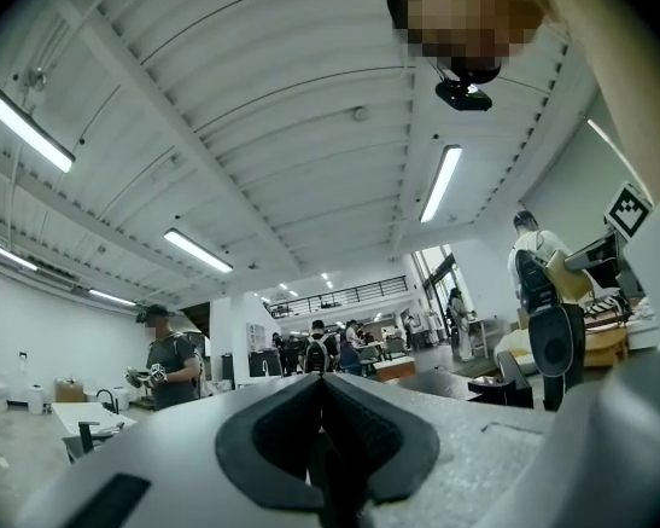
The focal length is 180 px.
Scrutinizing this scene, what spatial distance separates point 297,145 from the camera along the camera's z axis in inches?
62.54

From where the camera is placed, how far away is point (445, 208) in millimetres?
2884

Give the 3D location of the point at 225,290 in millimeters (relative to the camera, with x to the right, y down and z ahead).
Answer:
(-2374, 574, 3745)

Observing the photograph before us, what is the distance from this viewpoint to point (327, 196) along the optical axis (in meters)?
2.28

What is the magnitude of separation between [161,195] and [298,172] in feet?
5.24

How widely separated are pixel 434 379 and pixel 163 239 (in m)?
3.36

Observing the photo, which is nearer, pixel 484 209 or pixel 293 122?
pixel 293 122

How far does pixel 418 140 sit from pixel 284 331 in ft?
15.04

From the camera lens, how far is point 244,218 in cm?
202.8

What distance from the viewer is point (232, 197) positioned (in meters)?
1.72

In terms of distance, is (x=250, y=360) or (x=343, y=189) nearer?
(x=343, y=189)

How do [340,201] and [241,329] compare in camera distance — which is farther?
[241,329]

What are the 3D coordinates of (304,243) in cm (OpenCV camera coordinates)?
(-43.6, -35.9, 314.1)

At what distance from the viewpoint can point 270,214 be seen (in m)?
2.35

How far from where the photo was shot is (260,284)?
12.414ft

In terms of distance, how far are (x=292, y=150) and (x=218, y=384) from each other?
3845mm

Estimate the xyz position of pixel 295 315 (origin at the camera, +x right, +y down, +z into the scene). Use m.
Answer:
(-0.889, 1.319, 4.467)

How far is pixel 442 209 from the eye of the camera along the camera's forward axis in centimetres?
289.1

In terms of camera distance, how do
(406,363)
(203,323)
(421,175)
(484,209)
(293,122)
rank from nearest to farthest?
(293,122) → (421,175) → (406,363) → (484,209) → (203,323)

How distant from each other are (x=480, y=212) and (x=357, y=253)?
2.70 m

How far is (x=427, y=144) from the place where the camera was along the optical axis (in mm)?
1685

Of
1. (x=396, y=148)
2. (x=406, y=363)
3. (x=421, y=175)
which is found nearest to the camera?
(x=396, y=148)

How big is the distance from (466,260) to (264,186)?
15.212 ft
